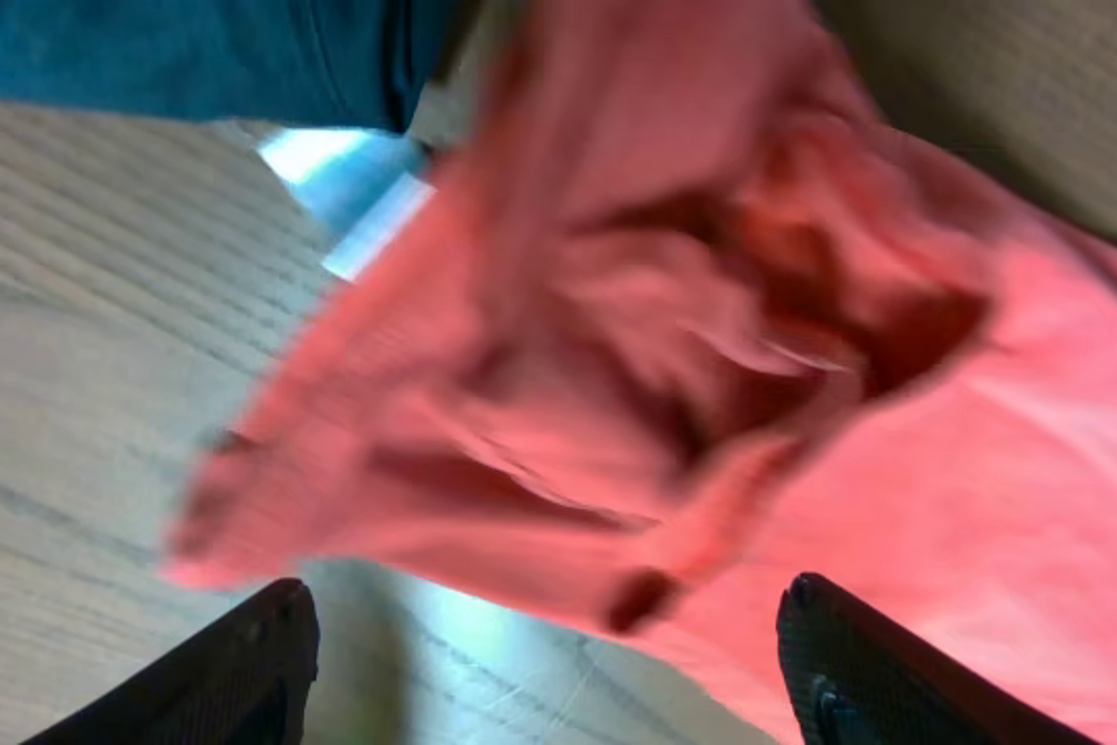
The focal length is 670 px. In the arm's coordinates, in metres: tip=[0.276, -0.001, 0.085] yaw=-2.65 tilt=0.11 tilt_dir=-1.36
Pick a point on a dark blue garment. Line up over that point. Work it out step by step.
Dark blue garment: at (321, 63)
Where the gripper would land: (535, 382)
Gap right in the image ≈ -0.041 m
Gap up in the image ≈ 0.076 m
Image right, in the arm's axes = (cos(yaw), sin(yaw)) = (cos(-2.65), sin(-2.65)) = (-0.882, -0.472)
Image up, in the arm's axes = (-sin(yaw), cos(yaw)) = (0.472, -0.882)
Move = gap right * image right + gap up * image up = -0.041 * (-0.882, -0.472) + 0.076 * (0.472, -0.882) = (0.072, -0.048) m
New position = tip + move = (0.276, -0.001) + (0.072, -0.048) = (0.348, -0.049) m
Distance to move = sqrt(0.072^2 + (-0.048)^2) = 0.087 m
Lined up before moving (within 0.02 m)? 0.087 >= 0.02, so no
